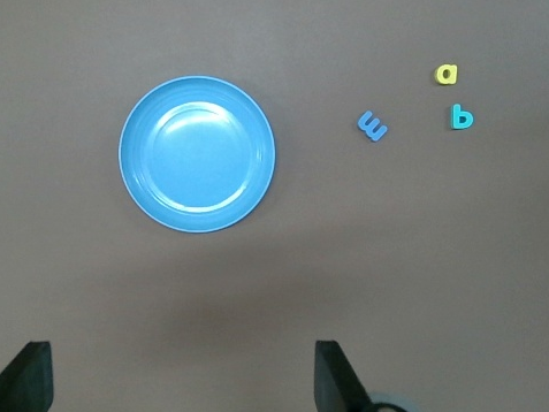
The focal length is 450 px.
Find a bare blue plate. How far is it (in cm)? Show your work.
Pixel: (198, 154)
Endpoints: (197, 76), (197, 233)
Size in the image = 233 − 76 = 157 px
True size ≈ 19.9 cm
Depth = focal length × true size ÷ size in the image = 450 × 19.9 ÷ 157 = 57.0 cm
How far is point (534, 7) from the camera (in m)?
0.560
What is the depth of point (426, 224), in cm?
58.9
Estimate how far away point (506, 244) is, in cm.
58.8
